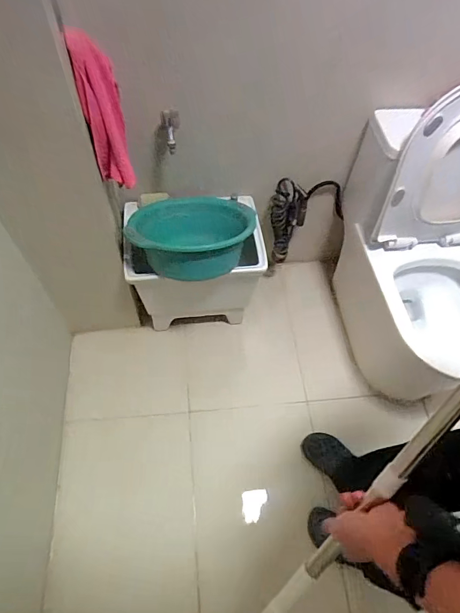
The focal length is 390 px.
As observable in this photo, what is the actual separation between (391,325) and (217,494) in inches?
33.13

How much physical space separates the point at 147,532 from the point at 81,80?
1.27 meters

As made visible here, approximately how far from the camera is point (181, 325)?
138.9cm

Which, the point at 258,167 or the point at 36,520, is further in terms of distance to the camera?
the point at 36,520

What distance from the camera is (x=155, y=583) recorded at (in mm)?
1208

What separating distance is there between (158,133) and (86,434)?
904 mm

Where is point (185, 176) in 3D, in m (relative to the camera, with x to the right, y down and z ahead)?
(-0.124, -0.360, 1.078)

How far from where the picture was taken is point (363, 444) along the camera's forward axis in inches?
49.39

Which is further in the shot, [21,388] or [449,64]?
[21,388]

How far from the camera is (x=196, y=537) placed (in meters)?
1.28

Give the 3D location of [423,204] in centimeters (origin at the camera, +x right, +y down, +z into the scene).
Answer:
(50.8, -26.8, 102.4)

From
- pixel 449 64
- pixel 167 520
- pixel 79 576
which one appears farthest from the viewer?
pixel 167 520

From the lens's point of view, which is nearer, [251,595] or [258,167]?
[258,167]

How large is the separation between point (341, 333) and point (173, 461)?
0.74m

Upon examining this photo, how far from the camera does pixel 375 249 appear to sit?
114.2 cm

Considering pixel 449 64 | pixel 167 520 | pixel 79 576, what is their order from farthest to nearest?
1. pixel 167 520
2. pixel 79 576
3. pixel 449 64

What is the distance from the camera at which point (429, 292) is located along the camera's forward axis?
119.9 cm

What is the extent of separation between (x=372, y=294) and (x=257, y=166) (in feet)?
2.16

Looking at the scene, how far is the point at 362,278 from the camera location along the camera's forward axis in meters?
1.42

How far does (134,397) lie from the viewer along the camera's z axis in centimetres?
126.5

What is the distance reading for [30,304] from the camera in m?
1.19

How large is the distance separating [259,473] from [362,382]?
472 millimetres

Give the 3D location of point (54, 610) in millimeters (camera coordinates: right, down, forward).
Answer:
(-489, 850, 1088)
